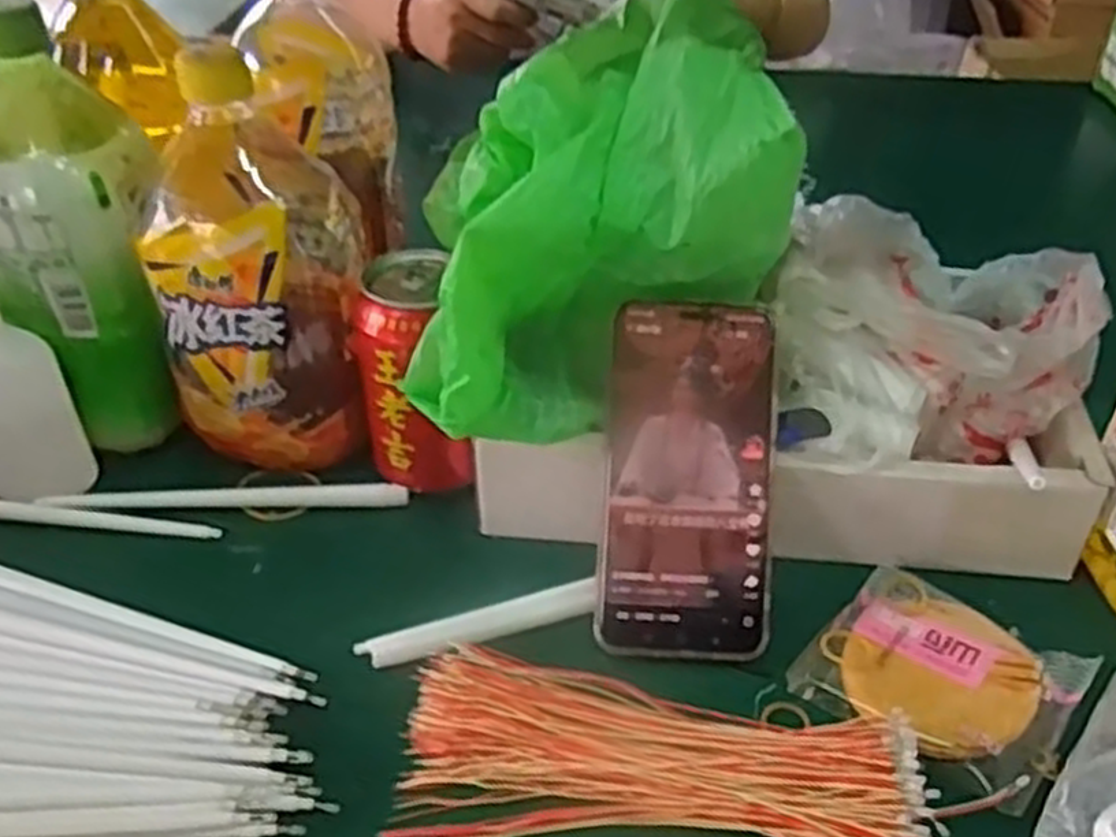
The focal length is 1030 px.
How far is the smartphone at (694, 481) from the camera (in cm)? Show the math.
Edges: (697, 303), (679, 657)
Real span across the view ≈ 16.1 cm
Span in pixels = √((697 - 679)² + (657 - 303)²) = 354 px
Depth = focal length × real span / span in pixels = 1030 × 16.1 / 354 = 46.8 cm
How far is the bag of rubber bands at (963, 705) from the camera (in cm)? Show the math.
Edges: (799, 655), (1056, 769)
Real span across the view ≈ 12.4 cm
Span in pixels = √((1056 - 799)² + (769 - 655)²) = 281 px
Depth = focal length × real span / span in pixels = 1030 × 12.4 / 281 = 45.5 cm
